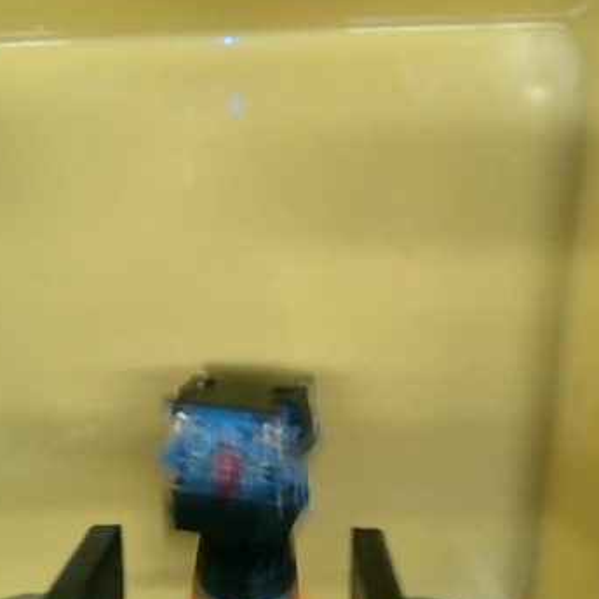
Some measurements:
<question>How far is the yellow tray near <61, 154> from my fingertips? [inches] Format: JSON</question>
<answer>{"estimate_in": 4.4}</answer>
